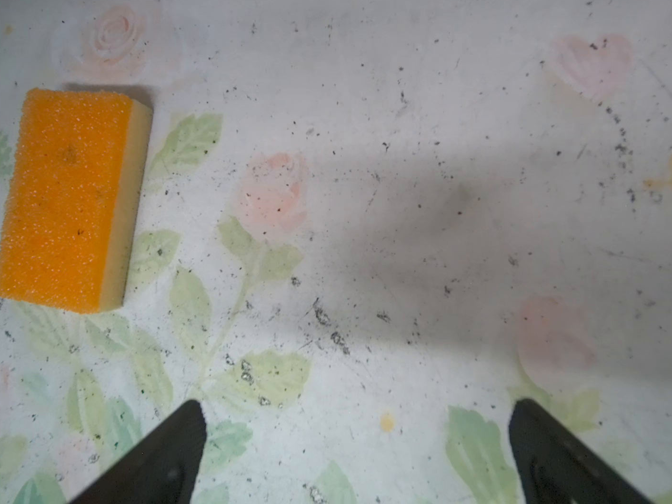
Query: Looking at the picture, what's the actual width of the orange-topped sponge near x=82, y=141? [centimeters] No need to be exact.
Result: 7
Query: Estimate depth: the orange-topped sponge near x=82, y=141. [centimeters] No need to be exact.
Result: 18
